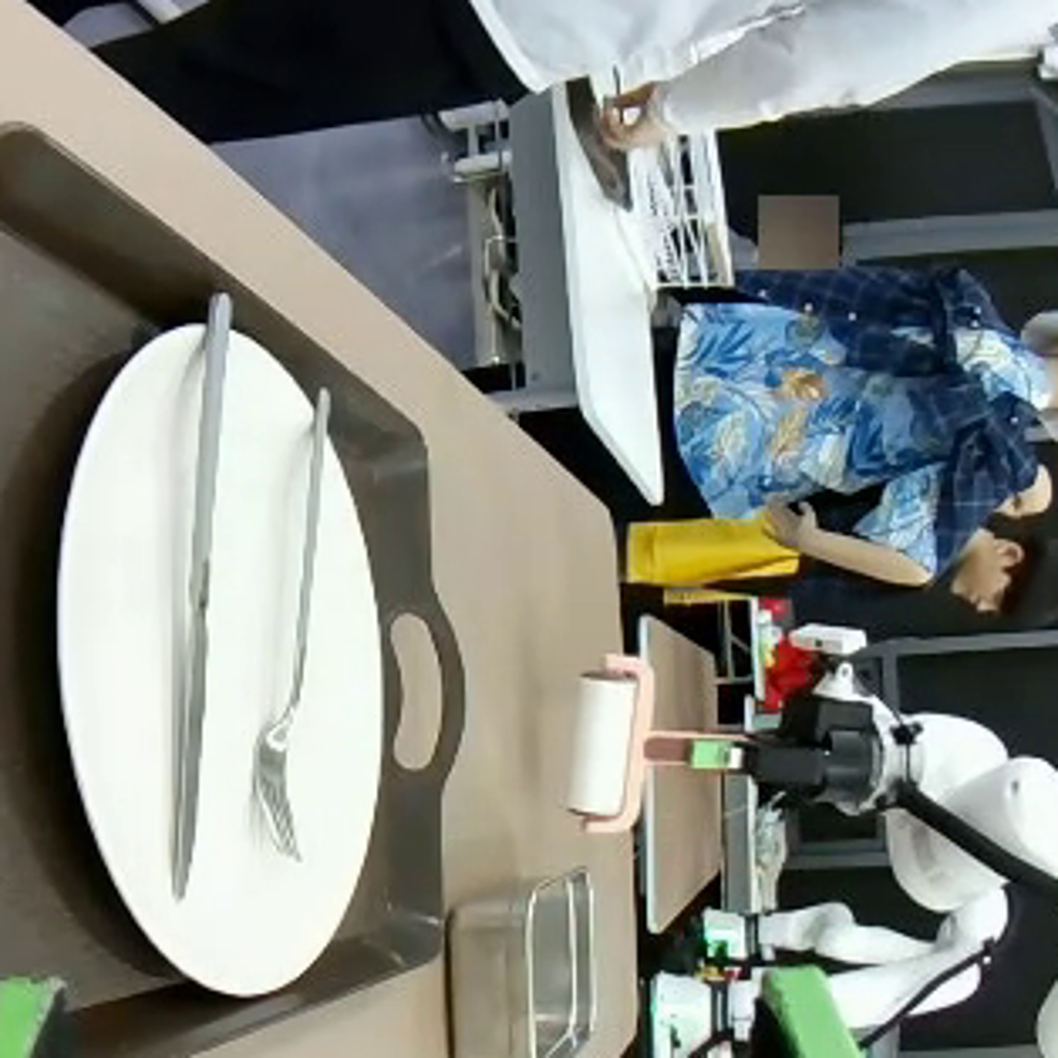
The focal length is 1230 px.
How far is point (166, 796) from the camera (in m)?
0.42
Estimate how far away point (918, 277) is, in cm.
191.8
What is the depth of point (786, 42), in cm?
111.3
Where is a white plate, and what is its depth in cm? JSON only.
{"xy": [254, 918], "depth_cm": 46.4}
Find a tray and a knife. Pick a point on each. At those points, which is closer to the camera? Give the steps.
Tray: at (58, 277), depth ≈ 39.6 cm
Knife: at (217, 311), depth ≈ 44.0 cm
Comparison: 39.6 < 44.0
Closer to the camera: tray
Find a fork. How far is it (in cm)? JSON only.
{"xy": [271, 756], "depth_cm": 49.3}
